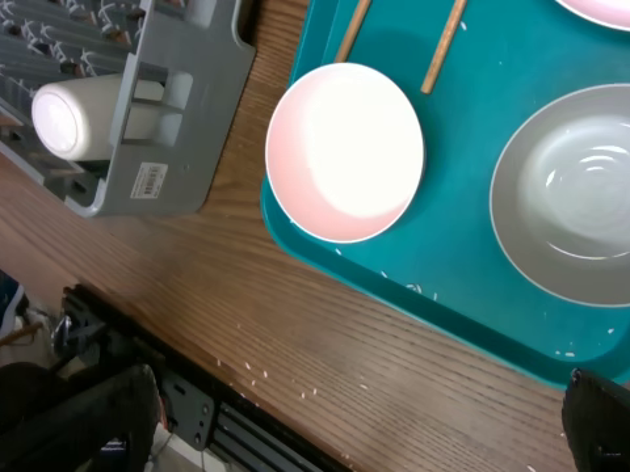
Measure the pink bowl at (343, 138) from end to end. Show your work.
True size: about 11.9 cm
Endpoints: (344, 63), (344, 241)
Apparent size = 241 - 63 = 178 px
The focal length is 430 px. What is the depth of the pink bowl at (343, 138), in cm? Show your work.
Distance from the camera = focal length * true size / apparent size = 430 * 11.9 / 178 = 28.7 cm
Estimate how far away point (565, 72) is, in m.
0.266
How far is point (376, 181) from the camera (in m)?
0.307
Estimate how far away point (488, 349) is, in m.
0.297
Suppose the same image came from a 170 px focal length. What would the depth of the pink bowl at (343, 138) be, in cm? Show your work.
Distance from the camera = focal length * true size / apparent size = 170 * 11.9 / 178 = 11.4 cm
